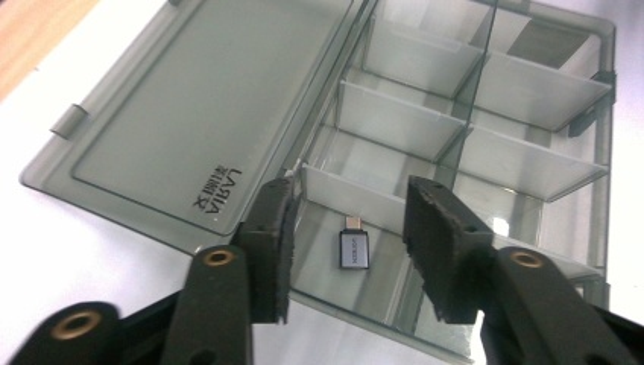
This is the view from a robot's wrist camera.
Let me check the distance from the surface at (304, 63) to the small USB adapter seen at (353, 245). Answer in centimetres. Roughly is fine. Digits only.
12

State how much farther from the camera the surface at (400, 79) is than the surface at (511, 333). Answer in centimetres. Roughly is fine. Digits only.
15

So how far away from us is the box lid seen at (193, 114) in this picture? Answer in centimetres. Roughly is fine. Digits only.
20

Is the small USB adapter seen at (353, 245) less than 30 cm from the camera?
yes

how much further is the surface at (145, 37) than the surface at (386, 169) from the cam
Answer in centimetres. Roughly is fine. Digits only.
3

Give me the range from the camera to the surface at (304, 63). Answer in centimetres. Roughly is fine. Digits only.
21

